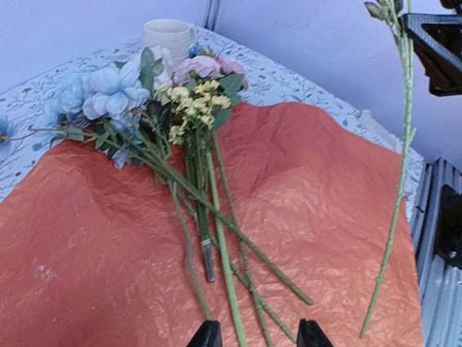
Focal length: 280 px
Input: Would lifting the bouquet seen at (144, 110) straight up in the picture leave it on the right side of the image?
Output: no
Input: Gripper yanks the bouquet sideways, camera view: which way does it go, left or right?
Output: right
